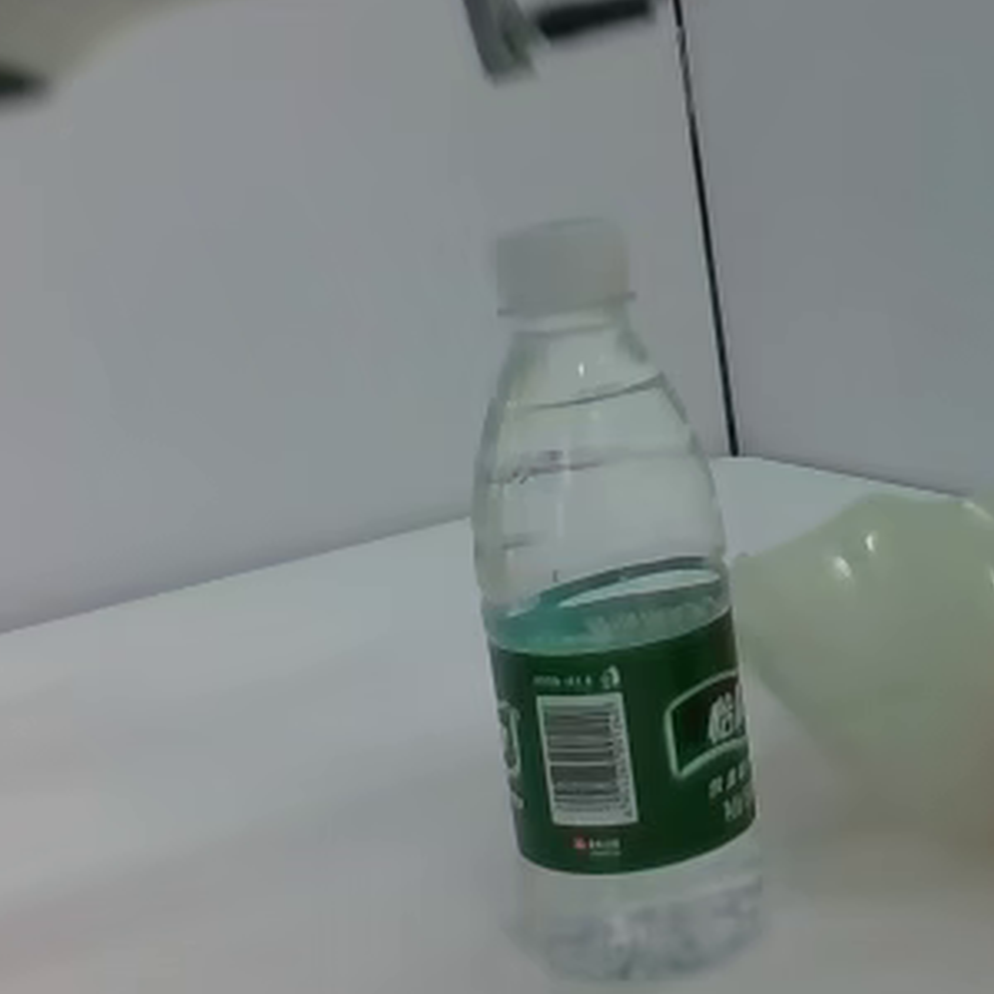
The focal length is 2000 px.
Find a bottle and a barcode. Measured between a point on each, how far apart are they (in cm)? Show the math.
Bottle: at (594, 501), depth ≈ 46.0 cm
Barcode: at (581, 727), depth ≈ 46.0 cm
Difference in the image plane ≈ 5.2 cm
Depth difference = 46.0 − 46.0 = 0.0 cm
Distance = √(difference in the image plane² + depth difference²) = √(5.2² + 0.0²) = 5.2 cm
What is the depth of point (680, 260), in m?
1.06
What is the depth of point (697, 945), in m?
0.47
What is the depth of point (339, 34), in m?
0.95
